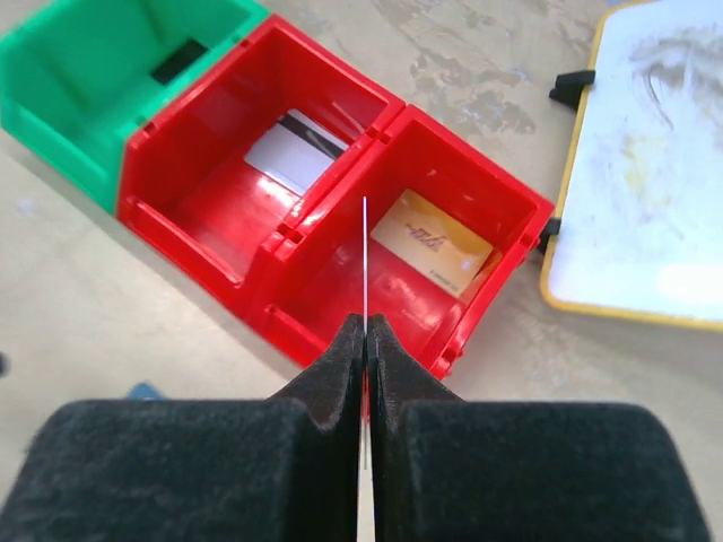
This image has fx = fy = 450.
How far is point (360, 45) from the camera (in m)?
0.410
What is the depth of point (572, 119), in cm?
40.0
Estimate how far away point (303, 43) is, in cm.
31.1
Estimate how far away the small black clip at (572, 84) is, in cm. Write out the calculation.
Real span ≈ 2.4 cm
Edges: (557, 76), (582, 89)
Span in pixels = √((582 - 557)² + (89 - 76)²) = 28 px
Distance from the camera = focal length · real span / span in pixels = 450 · 2.4 / 28 = 38.6 cm
